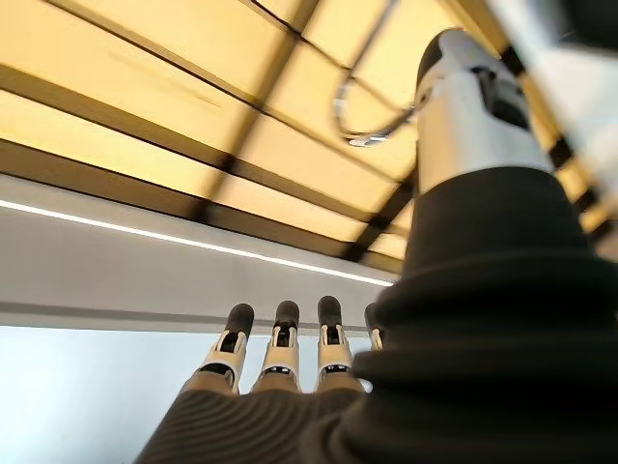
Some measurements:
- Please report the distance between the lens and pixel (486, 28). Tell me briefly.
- The camera is separated from pixel (486, 28) by 69.3 cm.
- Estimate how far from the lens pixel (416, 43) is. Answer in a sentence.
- The distance between the camera and pixel (416, 43) comes out to 65.7 cm.
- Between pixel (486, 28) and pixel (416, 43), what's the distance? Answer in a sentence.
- Measured in 3D, the distance from pixel (486, 28) to pixel (416, 43) is 19.0 cm.
